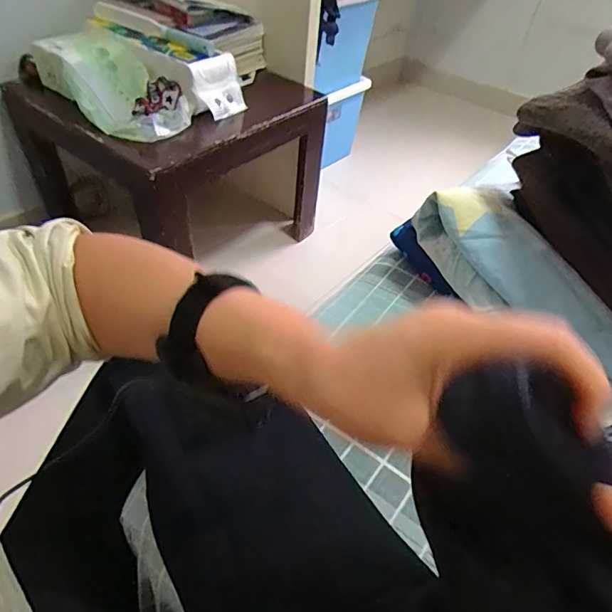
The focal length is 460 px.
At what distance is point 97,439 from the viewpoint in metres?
0.484

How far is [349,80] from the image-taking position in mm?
1649

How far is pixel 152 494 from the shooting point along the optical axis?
458mm

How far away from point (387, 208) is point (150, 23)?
1.123 meters

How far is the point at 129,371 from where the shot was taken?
0.506 metres

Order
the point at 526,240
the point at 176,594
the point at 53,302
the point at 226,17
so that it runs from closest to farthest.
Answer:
the point at 53,302, the point at 176,594, the point at 526,240, the point at 226,17

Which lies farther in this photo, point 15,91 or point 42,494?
point 15,91

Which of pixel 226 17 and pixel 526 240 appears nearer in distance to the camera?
pixel 526 240

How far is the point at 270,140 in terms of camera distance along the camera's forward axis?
1.046 meters

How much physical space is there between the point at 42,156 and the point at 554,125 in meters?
1.131

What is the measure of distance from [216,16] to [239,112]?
0.817 ft

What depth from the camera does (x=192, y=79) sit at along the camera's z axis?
3.392ft

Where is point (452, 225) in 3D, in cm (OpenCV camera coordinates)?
(18.0, -9.9, 56.8)

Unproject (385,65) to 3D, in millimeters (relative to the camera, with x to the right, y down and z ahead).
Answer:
(391, -1187, 2281)

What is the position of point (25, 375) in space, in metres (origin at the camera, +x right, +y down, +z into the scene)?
(-0.176, 0.043, 0.290)

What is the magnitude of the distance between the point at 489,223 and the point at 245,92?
0.902 metres

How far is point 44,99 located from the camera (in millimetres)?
1013

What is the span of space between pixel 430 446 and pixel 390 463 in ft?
0.882

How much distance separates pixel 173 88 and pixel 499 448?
103.3 centimetres

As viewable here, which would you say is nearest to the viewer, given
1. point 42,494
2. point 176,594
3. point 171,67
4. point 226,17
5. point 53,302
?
point 53,302

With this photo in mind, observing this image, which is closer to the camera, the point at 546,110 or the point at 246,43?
the point at 546,110

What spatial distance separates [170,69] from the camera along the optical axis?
3.263ft

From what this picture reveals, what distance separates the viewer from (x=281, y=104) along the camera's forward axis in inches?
47.25
